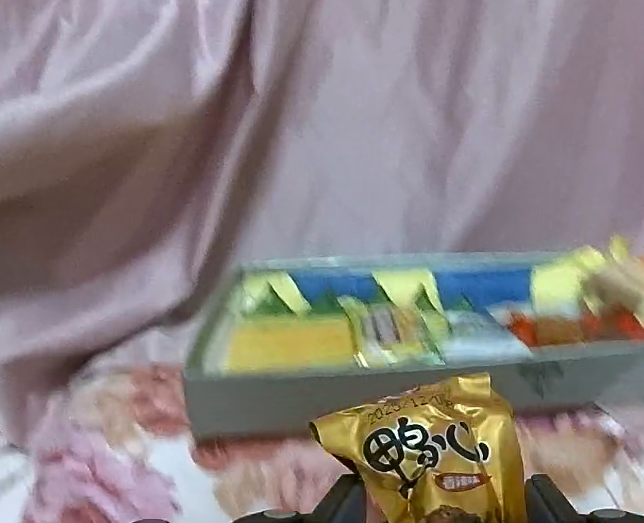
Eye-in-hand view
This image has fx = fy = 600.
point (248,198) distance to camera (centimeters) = 55.6
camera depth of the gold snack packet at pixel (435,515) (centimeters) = 12.6
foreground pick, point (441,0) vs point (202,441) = point (202,441)
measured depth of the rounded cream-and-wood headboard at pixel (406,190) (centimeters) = Not visible
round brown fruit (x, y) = Round brown fruit not found
